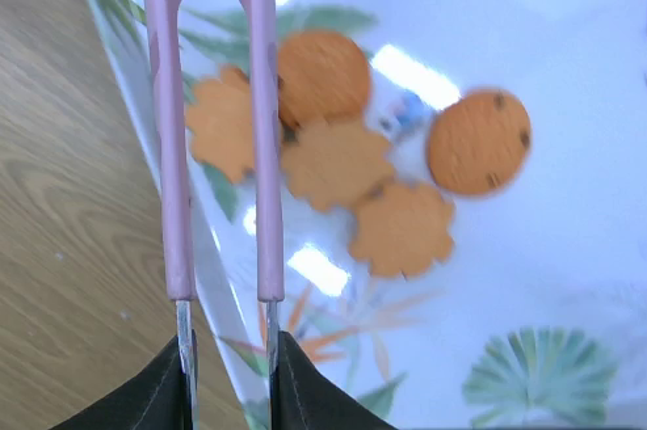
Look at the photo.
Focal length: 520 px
left shift needed to align gripper with the leaf-print tray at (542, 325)? True or false?
False

left shift needed to align gripper with the scallop-edged orange cookie at (402, 236)? True or false?
False

Give the along-axis distance from the fingertip plane to the scallop-edged orange cookie at (402, 236). [mm] Just the number.
71

Along the gripper's forward direction, how far do the fingertips have left to the leaf-print tray? [mm] Just the number.
54

